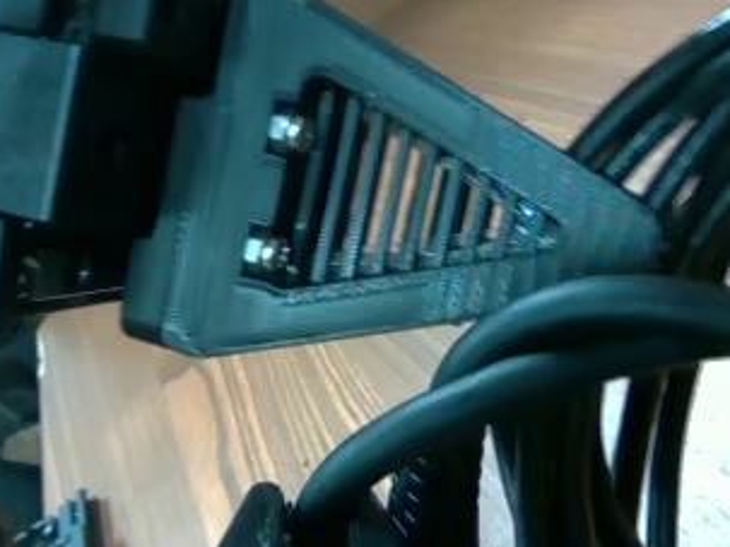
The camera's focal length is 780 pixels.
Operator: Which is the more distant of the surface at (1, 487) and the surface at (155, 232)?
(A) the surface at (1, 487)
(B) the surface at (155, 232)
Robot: (A) the surface at (1, 487)
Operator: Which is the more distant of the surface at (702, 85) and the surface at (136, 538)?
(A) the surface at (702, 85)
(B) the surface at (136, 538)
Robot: (B) the surface at (136, 538)
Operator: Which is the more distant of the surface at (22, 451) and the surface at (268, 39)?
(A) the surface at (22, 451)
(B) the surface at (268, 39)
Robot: (A) the surface at (22, 451)
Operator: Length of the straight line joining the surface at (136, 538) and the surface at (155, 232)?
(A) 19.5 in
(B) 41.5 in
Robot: (A) 19.5 in
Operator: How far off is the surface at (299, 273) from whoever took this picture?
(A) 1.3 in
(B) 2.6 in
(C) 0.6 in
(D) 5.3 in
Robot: (D) 5.3 in
